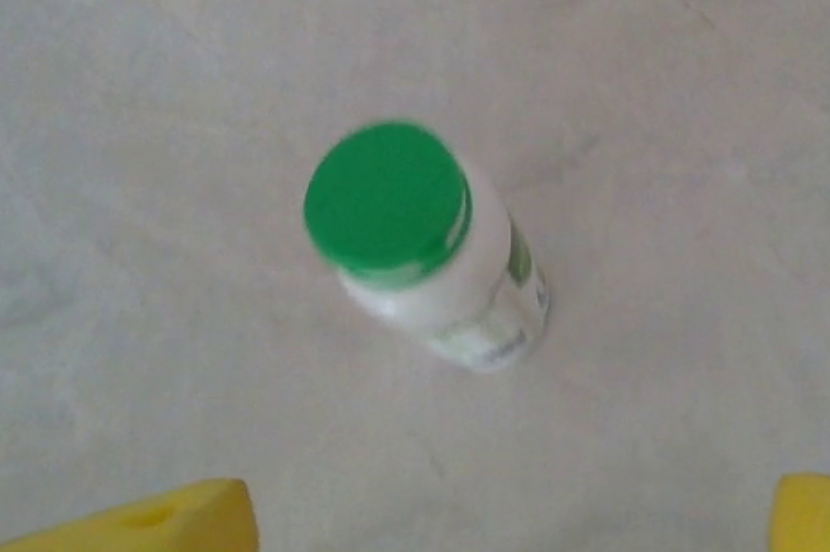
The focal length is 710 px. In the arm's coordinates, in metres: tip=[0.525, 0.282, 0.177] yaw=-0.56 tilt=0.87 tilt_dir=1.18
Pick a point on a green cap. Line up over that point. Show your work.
Green cap: pixel (388, 195)
Going straight down, the gripper lands at: (606, 533)
Gap right in the image ≈ -0.040 m
Gap up in the image ≈ 0.074 m
Image right, in the arm's axes = (cos(yaw), sin(yaw)) = (cos(-0.56), sin(-0.56)) = (0.847, -0.531)
Image up, in the arm's axes = (-sin(yaw), cos(yaw)) = (0.531, 0.847)
Move = gap right × image right + gap up × image up = -0.040 × (0.847, -0.531) + 0.074 × (0.531, 0.847) = (0.005, 0.084) m
Target = tip + move = (0.525, 0.282) + (0.005, 0.084) = (0.530, 0.366) m
Length of the move = √(0.005² + 0.084²) = 0.084 m
Lined up before moving (within 0.02 m)? 0.084 ≥ 0.02, so no
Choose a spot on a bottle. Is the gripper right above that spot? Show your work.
Bottle: pixel (415, 231)
Going straight down, the gripper lands at: (606, 533)
Gap right in the image ≈ -0.032 m
Gap up in the image ≈ 0.065 m
Image right, in the arm's axes = (cos(yaw), sin(yaw)) = (cos(-0.56), sin(-0.56)) = (0.847, -0.531)
Image up, in the arm's axes = (-sin(yaw), cos(yaw)) = (0.531, 0.847)
Move = gap right × image right + gap up × image up = -0.032 × (0.847, -0.531) + 0.065 × (0.531, 0.847) = (0.007, 0.072) m
Target = tip + move = (0.525, 0.282) + (0.007, 0.072) = (0.532, 0.354) m
Length of the move = √(0.007² + 0.072²) = 0.072 m
Lined up (within 0.02 m)? 0.072 ≥ 0.02, so no
